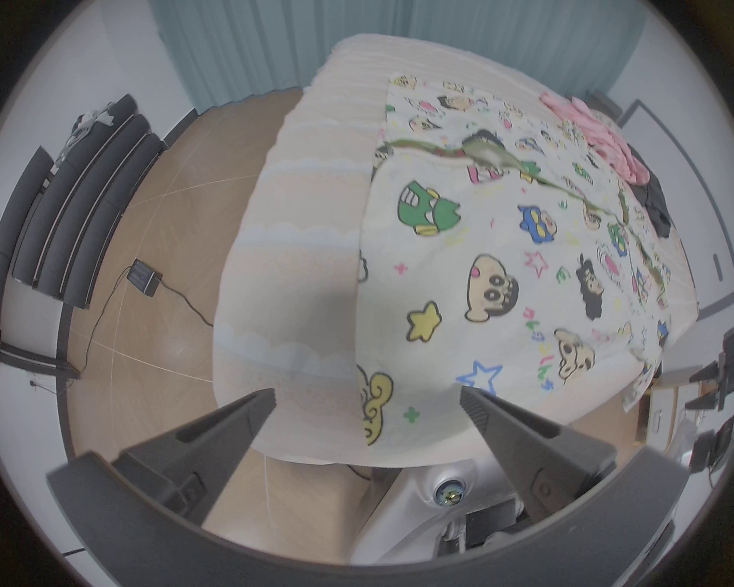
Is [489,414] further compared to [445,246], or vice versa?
[445,246]

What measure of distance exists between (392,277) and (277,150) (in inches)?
7.39

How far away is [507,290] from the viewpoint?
0.112 metres

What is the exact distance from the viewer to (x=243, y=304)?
11.6cm

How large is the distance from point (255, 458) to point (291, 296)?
0.603m

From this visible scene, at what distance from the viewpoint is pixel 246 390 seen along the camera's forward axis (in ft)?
0.329

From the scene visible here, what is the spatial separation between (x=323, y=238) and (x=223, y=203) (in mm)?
845

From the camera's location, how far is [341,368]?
3.94 inches

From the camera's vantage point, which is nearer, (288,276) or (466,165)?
(288,276)

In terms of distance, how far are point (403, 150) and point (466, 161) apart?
0.204 feet

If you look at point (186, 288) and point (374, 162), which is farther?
point (186, 288)

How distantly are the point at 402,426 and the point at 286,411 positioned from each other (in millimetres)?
62

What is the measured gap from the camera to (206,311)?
53.4 cm

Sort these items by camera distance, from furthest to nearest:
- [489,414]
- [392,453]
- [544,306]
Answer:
[544,306]
[392,453]
[489,414]

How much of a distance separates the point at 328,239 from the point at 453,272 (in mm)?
80

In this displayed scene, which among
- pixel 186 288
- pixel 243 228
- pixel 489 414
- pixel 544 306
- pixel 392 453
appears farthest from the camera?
pixel 186 288

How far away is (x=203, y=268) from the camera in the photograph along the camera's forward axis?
578 millimetres

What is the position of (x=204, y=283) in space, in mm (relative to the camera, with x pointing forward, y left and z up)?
(562, 550, 34)

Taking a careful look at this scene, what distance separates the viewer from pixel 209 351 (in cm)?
49.7

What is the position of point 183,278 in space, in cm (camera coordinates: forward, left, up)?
(56.6, 66.7, 5.4)

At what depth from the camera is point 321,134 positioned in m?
0.172

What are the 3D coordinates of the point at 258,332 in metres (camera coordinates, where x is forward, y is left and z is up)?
(0.108, 0.064, -0.023)

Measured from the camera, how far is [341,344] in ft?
0.341
